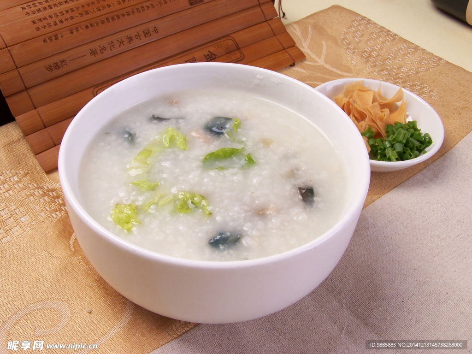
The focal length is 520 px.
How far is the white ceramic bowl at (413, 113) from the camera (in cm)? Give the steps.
Endpoints: (344, 78), (405, 168)
Actual size ≈ 7.8 cm
Apparent size = √((405 − 344)² + (168 − 78)²) = 109 px
Distance = focal length × actual size / apparent size = 520 × 7.8 / 109 = 37.2 cm
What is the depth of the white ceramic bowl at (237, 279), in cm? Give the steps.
Endpoints: (59, 181), (369, 181)
Actual size ≈ 17.4 cm
Apparent size = 369 − 59 = 310 px
Distance = focal length × actual size / apparent size = 520 × 17.4 / 310 = 29.2 cm
